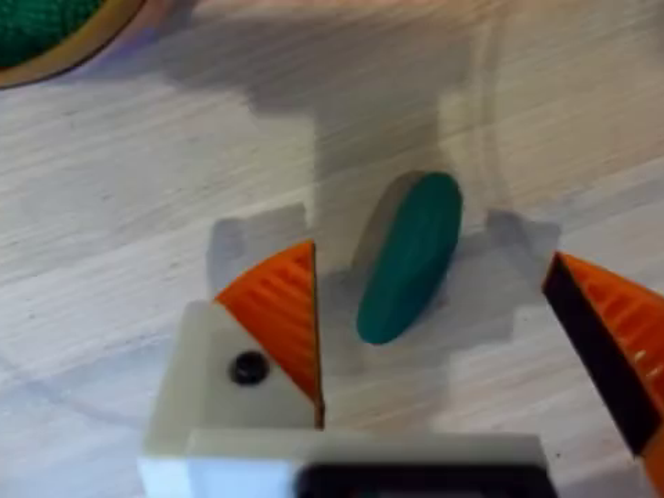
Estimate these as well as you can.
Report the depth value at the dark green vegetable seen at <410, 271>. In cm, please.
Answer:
23.6 cm
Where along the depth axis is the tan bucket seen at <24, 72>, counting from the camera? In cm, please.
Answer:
13.0 cm
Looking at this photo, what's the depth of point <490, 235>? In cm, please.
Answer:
26.5 cm
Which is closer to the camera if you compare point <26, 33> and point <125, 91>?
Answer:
point <26, 33>
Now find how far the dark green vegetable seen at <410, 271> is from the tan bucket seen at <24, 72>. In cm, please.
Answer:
16.8 cm
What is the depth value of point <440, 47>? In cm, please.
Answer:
23.7 cm
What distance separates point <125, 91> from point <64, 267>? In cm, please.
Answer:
9.0 cm
